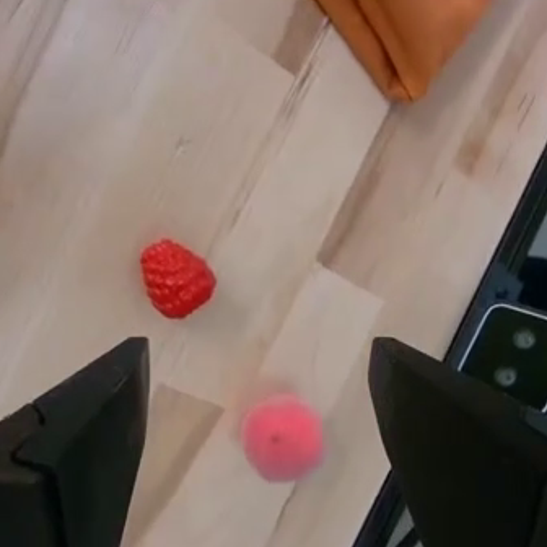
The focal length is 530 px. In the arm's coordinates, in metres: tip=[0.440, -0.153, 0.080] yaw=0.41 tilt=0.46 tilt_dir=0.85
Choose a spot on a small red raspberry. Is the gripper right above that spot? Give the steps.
Small red raspberry: pixel (176, 271)
Where the gripper would land: (159, 298)
Offset right in the image ≈ 0.006 m
Offset up in the image ≈ 0.009 m
Image right, in the arm's axes = (cos(yaw), sin(yaw)) = (cos(0.41), sin(0.41)) = (0.917, 0.399)
Image up, in the arm's axes = (-sin(yaw), cos(yaw)) = (-0.399, 0.917)
Move = offset right × image right + offset up × image up = 0.006 × (0.917, 0.399) + 0.009 × (-0.399, 0.917) = (0.002, 0.011) m
New position = tip + move = (0.440, -0.153) + (0.002, 0.011) = (0.442, -0.142) m
Distance to move = √(0.002² + 0.011²) = 0.011 m
Lined up (within 0.02 m)? 0.011 < 0.02, so yes
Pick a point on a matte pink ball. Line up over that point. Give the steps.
Matte pink ball: pixel (280, 432)
Where the gripper would land: (159, 298)
Offset right in the image ≈ 0.045 m
Offset up in the image ≈ -0.054 m
Image right, in the arm's axes = (cos(yaw), sin(yaw)) = (cos(0.41), sin(0.41)) = (0.917, 0.399)
Image up, in the arm's axes = (-sin(yaw), cos(yaw)) = (-0.399, 0.917)
Move = offset right × image right + offset up × image up = 0.045 × (0.917, 0.399) + (-0.054) × (-0.399, 0.917) = (0.063, -0.032) m
New position = tip + move = (0.440, -0.153) + (0.063, -0.032) = (0.503, -0.185) m
Distance to move = √(0.063² + (-0.032)²) = 0.071 m
Already lined up (within 0.02 m)? 0.071 ≥ 0.02, so no
